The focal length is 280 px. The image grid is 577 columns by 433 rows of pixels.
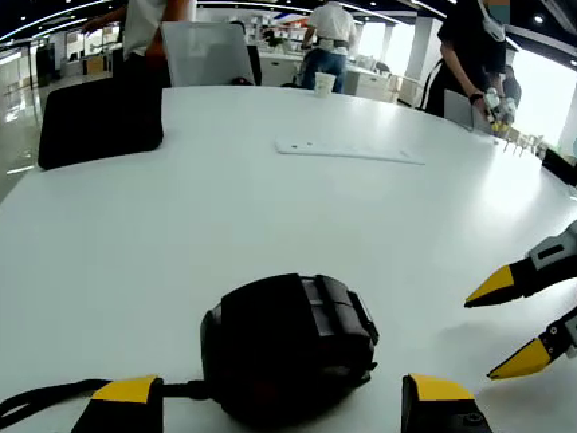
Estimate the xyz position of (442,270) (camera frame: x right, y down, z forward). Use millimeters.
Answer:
(166, 54, 270)

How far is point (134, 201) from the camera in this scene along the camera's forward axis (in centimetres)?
30.2

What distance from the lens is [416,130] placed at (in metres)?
0.779

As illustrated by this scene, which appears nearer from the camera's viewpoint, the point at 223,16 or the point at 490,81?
the point at 490,81

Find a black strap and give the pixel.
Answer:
[30, 402]

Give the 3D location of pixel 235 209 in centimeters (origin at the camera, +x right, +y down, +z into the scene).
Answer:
(-5.8, -0.8, 30.8)

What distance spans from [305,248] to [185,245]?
0.114m

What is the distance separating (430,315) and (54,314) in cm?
32.6

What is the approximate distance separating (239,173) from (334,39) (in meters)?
2.393

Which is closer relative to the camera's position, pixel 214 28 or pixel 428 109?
pixel 214 28

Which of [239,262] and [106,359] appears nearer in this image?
[106,359]

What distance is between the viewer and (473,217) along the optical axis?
1.253 ft

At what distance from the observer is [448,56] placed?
1.106 meters

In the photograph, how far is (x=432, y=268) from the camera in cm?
26.9

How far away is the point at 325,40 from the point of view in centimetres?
217.2

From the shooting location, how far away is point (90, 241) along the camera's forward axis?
238 millimetres

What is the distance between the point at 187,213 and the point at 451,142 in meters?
0.816

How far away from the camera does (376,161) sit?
0.486m
